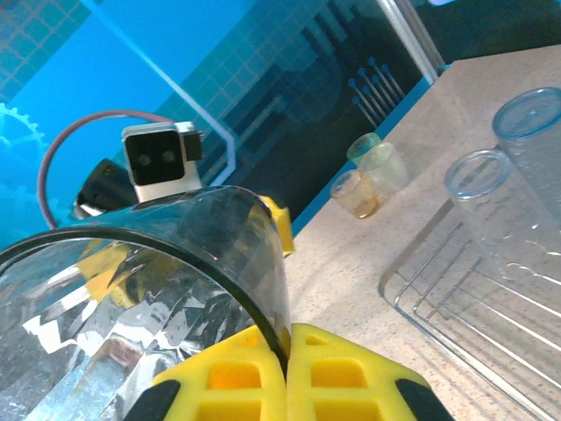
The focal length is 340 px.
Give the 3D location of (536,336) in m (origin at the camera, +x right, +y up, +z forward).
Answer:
(0.266, -0.128, 0.355)

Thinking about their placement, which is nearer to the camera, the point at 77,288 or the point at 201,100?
the point at 77,288

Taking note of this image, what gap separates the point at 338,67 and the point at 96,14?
515 mm

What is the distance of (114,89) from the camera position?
67.1 centimetres

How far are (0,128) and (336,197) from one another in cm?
63.6

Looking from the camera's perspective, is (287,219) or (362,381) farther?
(287,219)

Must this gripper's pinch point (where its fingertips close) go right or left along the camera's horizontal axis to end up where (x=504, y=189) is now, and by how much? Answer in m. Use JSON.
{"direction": "right", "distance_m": 0.237}

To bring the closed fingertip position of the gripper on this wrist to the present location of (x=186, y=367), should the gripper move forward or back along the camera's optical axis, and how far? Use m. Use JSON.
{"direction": "back", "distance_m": 0.026}

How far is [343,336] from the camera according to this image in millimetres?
530

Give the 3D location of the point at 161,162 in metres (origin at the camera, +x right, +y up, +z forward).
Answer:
(-0.092, 0.039, 0.263)

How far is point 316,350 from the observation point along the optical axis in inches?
2.90

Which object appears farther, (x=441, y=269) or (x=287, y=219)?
(x=441, y=269)

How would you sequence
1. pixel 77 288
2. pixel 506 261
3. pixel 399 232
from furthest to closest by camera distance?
pixel 399 232 > pixel 506 261 > pixel 77 288

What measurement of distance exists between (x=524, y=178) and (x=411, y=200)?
0.851ft

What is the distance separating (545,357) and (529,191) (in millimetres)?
174

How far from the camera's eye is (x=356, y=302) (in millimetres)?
556

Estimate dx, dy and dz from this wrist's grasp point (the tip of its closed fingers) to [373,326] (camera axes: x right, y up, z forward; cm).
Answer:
(13.4, -13.1, 41.0)

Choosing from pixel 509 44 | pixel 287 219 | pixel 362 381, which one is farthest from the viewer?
pixel 509 44

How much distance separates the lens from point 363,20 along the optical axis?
31.73 inches

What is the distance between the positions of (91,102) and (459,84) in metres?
0.77

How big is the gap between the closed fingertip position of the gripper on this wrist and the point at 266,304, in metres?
0.02

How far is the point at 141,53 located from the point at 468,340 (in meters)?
0.73

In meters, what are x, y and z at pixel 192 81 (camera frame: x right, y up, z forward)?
(-0.187, 0.278, 0.716)

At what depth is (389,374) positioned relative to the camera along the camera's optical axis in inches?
2.51

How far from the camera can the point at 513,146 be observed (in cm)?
33.9

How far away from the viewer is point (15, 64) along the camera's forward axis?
1.997ft

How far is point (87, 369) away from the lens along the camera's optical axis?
11.9 centimetres
